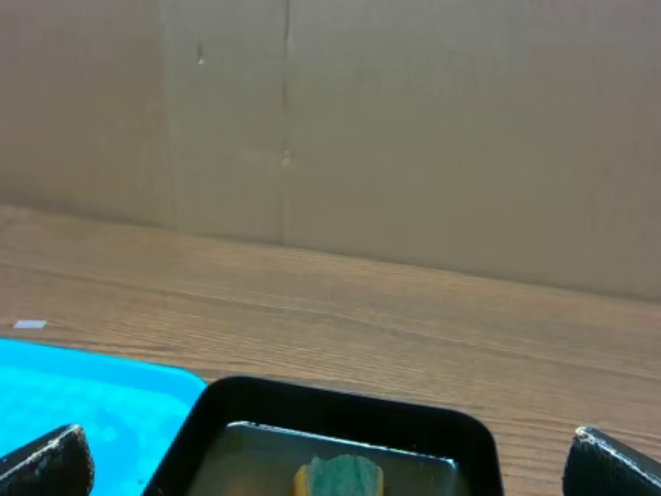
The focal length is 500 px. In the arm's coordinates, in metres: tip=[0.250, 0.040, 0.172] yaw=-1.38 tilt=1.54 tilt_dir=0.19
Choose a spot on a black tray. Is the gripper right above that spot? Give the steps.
Black tray: pixel (263, 425)
Spot straight below the gripper: below the picture
Offset right in the picture ≈ -0.030 m
Offset up in the picture ≈ 0.193 m
Picture right, in the arm's axes = (cos(yaw), sin(yaw)) = (cos(-1.38), sin(-1.38)) = (0.190, -0.982)
Picture up, in the arm's axes = (-sin(yaw), cos(yaw)) = (0.982, 0.190)
Move = offset right · picture right + offset up · picture up = -0.030 · (0.190, -0.982) + 0.193 · (0.982, 0.190) = (0.184, 0.066) m
Target = tip + move = (0.250, 0.040) + (0.184, 0.066) = (0.434, 0.106) m
Length of the move = √(0.184² + 0.066²) = 0.195 m
Lined up (within 0.02 m)? 0.195 ≥ 0.02, so no
